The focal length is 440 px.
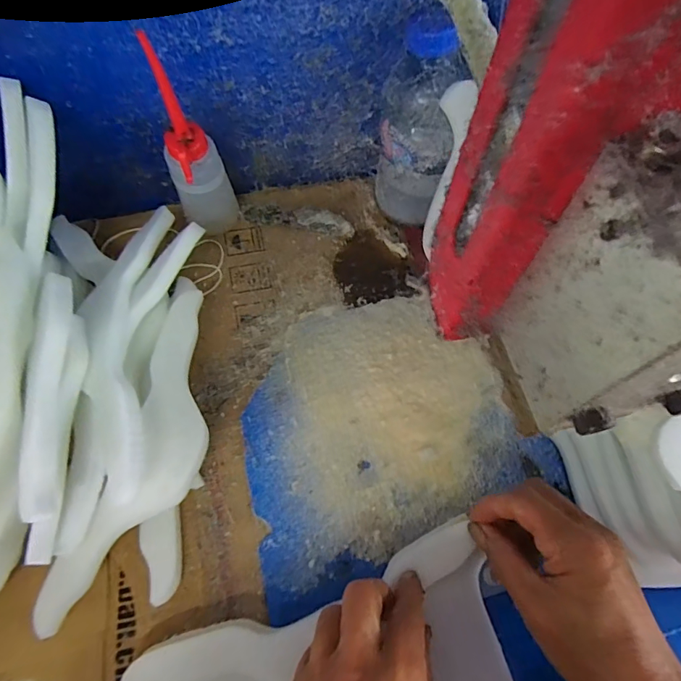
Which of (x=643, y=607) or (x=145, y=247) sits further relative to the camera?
(x=145, y=247)

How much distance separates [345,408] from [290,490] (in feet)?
0.257

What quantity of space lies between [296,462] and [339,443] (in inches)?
1.49

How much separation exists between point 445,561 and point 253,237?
337mm

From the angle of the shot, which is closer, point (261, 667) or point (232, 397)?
point (261, 667)

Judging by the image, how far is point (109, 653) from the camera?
30.9cm

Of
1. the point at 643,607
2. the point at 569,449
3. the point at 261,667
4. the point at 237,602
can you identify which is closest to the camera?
the point at 643,607

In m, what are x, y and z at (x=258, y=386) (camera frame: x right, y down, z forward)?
(-0.071, 0.040, 0.381)

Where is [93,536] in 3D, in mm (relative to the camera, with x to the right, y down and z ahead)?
(-165, 131, 294)

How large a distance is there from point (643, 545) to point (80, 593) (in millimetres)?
395

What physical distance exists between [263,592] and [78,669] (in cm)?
13.3

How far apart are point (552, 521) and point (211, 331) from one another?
30.6 cm

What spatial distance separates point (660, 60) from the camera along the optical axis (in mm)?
61

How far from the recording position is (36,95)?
0.333 meters

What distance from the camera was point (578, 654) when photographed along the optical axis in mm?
243

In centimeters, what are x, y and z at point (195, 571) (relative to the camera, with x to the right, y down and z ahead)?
(-10.7, 17.0, 32.6)

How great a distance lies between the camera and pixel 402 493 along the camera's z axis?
0.350 metres

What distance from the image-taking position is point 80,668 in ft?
1.004

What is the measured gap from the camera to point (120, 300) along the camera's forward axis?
0.341 m

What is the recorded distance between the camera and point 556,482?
13.92 inches

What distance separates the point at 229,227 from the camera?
0.452 m

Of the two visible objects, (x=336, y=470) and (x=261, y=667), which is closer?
(x=261, y=667)

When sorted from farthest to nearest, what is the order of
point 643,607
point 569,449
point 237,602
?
point 569,449
point 237,602
point 643,607
